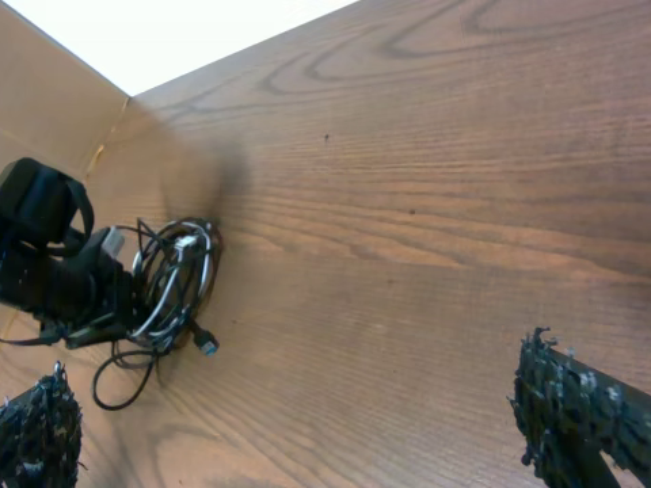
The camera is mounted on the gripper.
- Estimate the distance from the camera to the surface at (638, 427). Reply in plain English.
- From the viewpoint of this photo, the surface at (638, 427) is 68 mm away.
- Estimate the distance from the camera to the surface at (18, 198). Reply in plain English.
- From the viewpoint of this photo, the surface at (18, 198) is 345 mm away.
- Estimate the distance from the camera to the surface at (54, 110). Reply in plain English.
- From the viewpoint of this photo, the surface at (54, 110) is 855 mm away.
